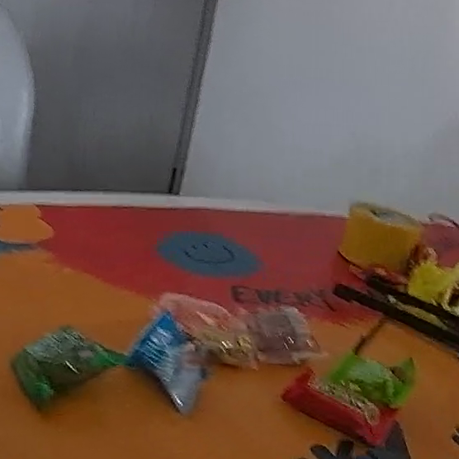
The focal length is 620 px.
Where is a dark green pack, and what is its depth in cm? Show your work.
Pixel: (61, 366)
Edges: (20, 386), (96, 342)
Size in the image = √((96 - 20)² + (386 - 342)²) = 88 px
Real size ≈ 5.2 cm
Distance from the camera = focal length × real size / size in the image = 620 × 5.2 / 88 = 36.6 cm
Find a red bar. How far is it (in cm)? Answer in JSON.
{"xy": [336, 409], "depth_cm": 37.2}
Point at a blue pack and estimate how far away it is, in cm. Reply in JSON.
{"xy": [171, 359], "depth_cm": 36.8}
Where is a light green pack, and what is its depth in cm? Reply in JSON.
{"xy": [369, 376], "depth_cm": 39.3}
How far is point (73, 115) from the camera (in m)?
2.043
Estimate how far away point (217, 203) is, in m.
0.694
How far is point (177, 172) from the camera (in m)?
2.272
